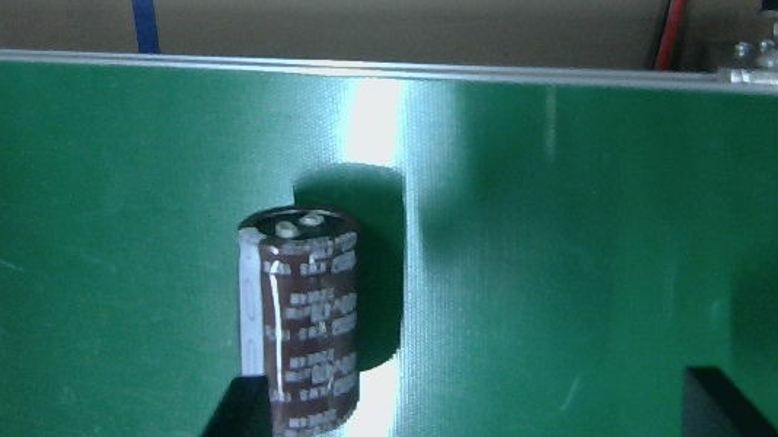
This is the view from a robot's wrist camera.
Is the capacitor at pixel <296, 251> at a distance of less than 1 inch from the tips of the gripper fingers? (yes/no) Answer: No
